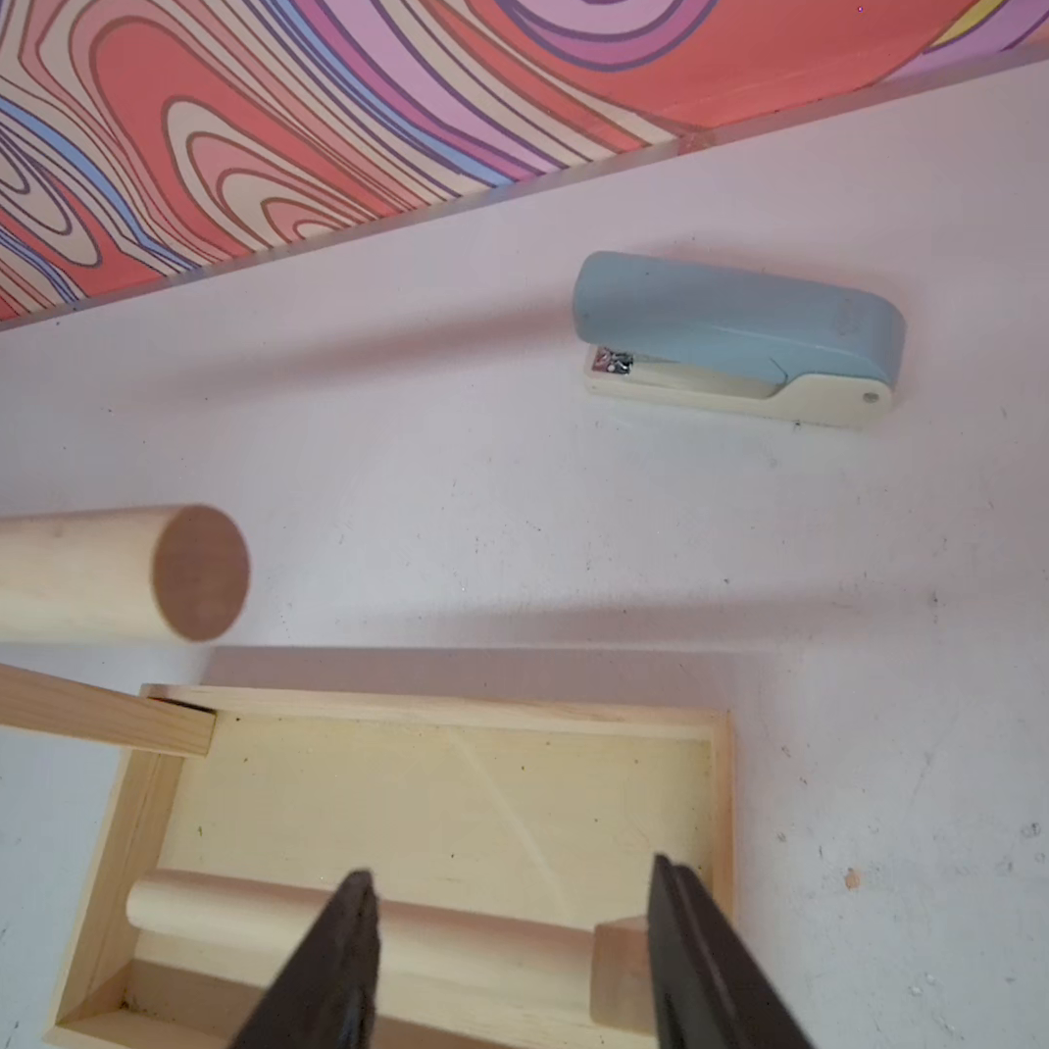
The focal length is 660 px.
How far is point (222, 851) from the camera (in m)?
0.341
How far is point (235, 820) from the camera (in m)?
0.345
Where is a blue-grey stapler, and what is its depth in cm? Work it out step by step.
Location: (727, 340)
Opposite edges: (574, 318), (899, 365)
Size in the image = sqrt((899 - 574)^2 + (365 - 318)^2) = 328 px
Physical size: about 14.4 cm
Distance = focal length * physical size / size in the image = 660 * 14.4 / 328 = 29.0 cm
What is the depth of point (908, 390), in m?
0.311
